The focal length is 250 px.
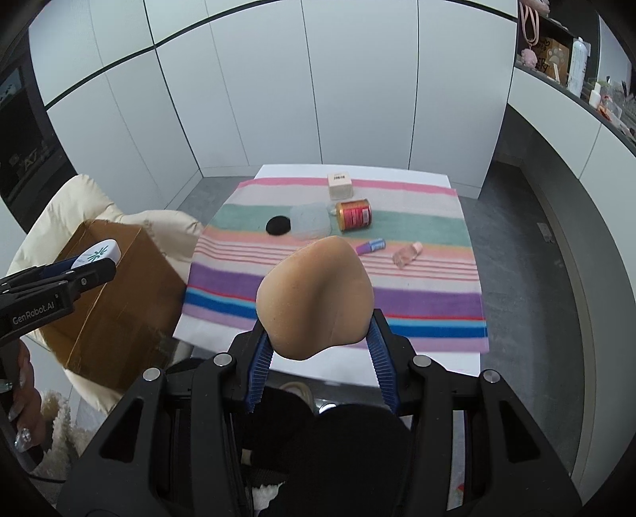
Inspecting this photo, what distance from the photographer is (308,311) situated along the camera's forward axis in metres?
0.095

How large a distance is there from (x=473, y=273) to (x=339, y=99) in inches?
37.58

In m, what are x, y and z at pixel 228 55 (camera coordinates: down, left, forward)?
(-0.956, 0.444, 0.855)

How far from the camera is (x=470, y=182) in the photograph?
1119 mm

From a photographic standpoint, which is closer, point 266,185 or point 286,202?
point 286,202

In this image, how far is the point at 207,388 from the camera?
58 millimetres

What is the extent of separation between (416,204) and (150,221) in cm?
65.3

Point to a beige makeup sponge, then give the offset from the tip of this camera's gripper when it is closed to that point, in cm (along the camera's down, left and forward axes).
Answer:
(313, 294), offset (-1.9, 0.3, -3.4)

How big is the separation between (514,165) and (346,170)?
1714 millimetres

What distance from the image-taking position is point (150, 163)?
1.095 meters

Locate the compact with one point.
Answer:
(97,252)

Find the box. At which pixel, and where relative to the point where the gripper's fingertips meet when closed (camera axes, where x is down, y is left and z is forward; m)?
[115,302], offset (0.047, 0.332, 0.161)

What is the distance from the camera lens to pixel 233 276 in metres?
0.461

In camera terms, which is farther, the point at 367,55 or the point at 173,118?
the point at 173,118

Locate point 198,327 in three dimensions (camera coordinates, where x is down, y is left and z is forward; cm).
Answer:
(14.1, 22.1, 39.6)

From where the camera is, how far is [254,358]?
7.8 cm

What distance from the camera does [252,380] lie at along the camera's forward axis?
2.71 inches

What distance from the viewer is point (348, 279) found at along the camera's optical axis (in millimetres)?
101

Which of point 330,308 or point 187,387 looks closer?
point 187,387

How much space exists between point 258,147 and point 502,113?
1.308m
